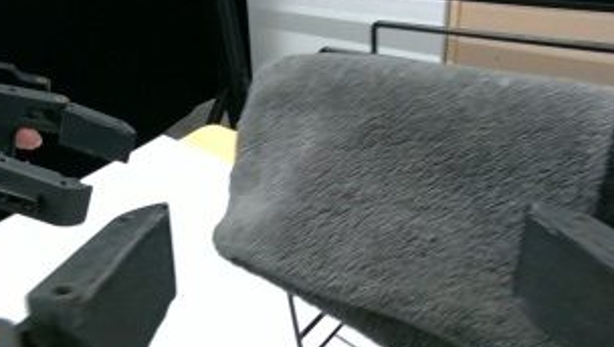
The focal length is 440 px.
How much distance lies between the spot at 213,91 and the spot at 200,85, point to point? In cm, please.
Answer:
Best guess: 6.9 centimeters.
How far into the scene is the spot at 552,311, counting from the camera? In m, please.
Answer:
It's about 0.081 meters away.
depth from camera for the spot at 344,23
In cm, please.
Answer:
Looks like 164.8 centimeters.
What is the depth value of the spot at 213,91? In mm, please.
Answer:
Around 1817 millimeters.
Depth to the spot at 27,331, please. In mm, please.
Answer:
63 millimeters or so.
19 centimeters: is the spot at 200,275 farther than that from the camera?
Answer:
yes
